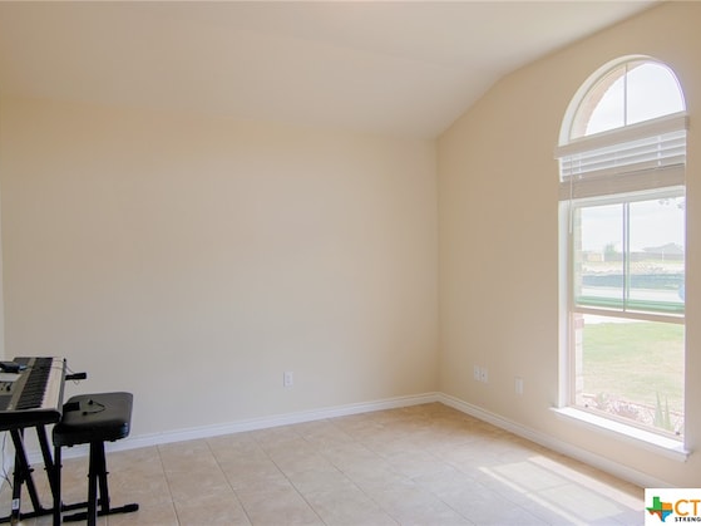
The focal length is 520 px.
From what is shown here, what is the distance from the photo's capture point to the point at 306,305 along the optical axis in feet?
13.9

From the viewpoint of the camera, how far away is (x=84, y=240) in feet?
11.7

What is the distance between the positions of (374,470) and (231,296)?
5.43ft

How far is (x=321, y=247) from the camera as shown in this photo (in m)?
4.29

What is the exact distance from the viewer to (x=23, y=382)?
2.46 metres

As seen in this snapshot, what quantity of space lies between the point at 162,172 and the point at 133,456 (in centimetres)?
197

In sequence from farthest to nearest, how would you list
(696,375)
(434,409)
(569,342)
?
(434,409) → (569,342) → (696,375)

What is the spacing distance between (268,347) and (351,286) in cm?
86

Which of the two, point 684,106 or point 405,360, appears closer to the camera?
point 684,106

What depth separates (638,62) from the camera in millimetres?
3009

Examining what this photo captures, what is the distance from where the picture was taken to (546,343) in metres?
3.59

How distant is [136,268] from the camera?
3683 millimetres

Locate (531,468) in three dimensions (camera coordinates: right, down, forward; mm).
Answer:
(1117, 1273, 3202)

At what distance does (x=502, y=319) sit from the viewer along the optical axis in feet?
13.1

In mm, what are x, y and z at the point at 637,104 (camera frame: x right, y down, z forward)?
(1684, -926, 3031)

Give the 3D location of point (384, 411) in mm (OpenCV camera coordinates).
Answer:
(292, 1276, 4471)

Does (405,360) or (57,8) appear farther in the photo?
(405,360)

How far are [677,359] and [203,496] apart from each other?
275cm

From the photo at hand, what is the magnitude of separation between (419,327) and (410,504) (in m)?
2.07

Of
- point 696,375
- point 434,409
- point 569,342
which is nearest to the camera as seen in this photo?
point 696,375

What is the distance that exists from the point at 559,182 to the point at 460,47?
1.11 m

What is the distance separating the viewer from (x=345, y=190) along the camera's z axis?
4.38 metres

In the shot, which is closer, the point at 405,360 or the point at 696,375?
the point at 696,375
